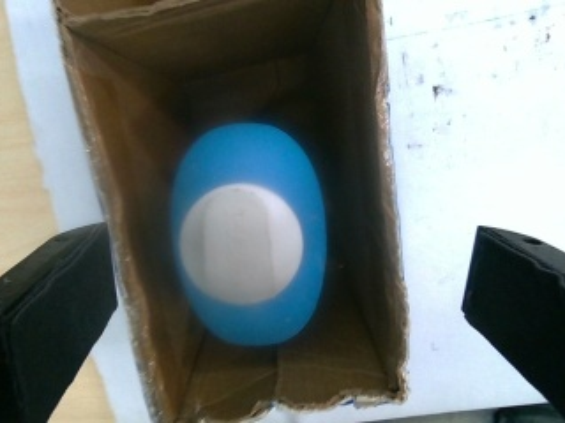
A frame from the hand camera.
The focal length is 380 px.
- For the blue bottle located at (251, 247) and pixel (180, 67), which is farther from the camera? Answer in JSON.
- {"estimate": "pixel (180, 67)"}
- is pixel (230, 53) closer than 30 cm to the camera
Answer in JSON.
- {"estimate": true}
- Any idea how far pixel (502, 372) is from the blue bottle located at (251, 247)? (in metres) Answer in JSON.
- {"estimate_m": 0.312}
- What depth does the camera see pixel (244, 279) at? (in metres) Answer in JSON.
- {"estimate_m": 0.098}
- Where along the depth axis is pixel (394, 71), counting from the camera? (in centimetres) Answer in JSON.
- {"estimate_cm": 27.8}
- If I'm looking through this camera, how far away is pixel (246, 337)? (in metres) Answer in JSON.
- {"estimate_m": 0.136}
